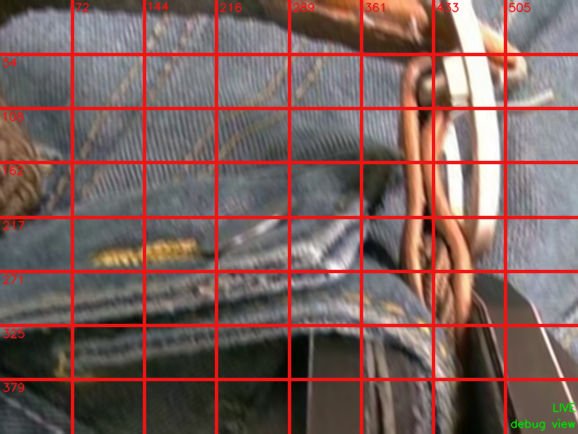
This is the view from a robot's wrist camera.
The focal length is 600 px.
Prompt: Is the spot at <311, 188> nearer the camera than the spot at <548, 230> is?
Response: yes

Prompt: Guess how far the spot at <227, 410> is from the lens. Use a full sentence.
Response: Measured from the camera, the spot at <227, 410> is 0.102 meters away.

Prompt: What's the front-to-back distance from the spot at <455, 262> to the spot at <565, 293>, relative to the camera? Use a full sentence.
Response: The camera's distance to the spot at <565, 293> is greater than its distance to the spot at <455, 262> by 0.057 meters.

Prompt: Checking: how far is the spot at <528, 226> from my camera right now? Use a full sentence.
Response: In this image, the depth of the spot at <528, 226> is roughly 0.138 meters.

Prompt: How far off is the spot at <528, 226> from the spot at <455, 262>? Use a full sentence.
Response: Measured point to point, the spot at <455, 262> and the spot at <528, 226> are 0.073 meters apart.

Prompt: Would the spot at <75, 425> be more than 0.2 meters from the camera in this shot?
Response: no

